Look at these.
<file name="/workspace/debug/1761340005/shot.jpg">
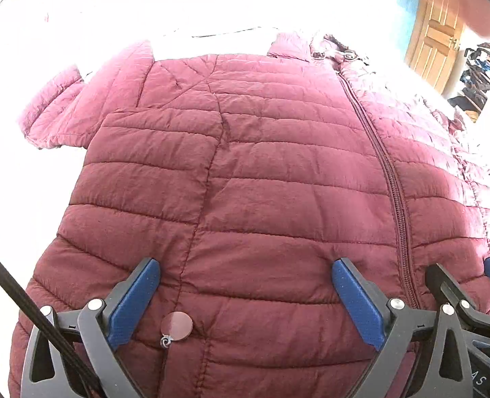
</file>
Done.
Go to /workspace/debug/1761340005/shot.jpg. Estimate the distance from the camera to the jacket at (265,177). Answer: Somewhere near 136 mm.
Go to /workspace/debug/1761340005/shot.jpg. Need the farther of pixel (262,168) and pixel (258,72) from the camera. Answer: It would be pixel (258,72).
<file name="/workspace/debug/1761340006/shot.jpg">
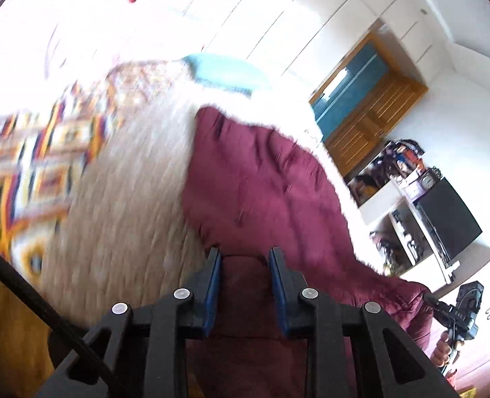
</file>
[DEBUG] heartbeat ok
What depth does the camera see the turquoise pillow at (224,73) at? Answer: I'd estimate 843 mm.
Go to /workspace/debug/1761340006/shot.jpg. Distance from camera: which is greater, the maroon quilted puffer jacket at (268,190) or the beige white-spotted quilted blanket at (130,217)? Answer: The maroon quilted puffer jacket, by depth.
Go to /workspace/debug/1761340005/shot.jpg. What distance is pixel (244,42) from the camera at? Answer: That's 440 mm.
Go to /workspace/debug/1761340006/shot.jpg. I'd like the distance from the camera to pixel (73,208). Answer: Close to 216 mm.
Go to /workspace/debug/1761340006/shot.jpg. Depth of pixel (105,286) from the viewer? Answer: Roughly 191 mm from the viewpoint.
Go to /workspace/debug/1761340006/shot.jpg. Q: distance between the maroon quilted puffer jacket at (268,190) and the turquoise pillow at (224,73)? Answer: roughly 691 mm
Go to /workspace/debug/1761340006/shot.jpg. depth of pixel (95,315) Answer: I'd estimate 161 mm.
